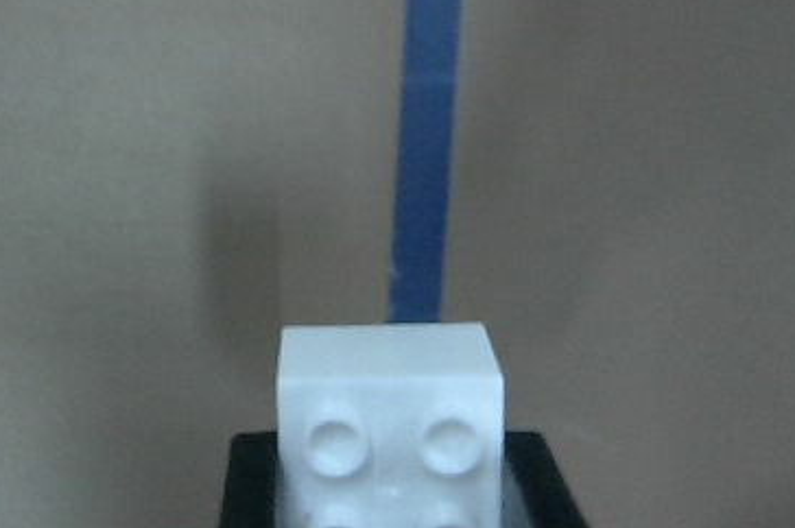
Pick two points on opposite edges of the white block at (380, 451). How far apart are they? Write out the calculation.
True size ≈ 3.0 cm
Edge pixels: (280, 451), (501, 451)
Apparent size = 501 - 280 = 221 px
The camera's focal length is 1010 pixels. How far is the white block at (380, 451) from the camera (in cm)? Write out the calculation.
Depth = focal length × true size / apparent size = 1010 × 3.0 / 221 = 13.7 cm
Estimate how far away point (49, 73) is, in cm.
18.2
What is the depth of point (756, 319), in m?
0.189
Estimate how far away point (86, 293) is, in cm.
18.9
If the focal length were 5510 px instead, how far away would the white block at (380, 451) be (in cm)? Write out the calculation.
Depth = focal length × true size / apparent size = 5510 × 3.0 / 221 = 74.8 cm
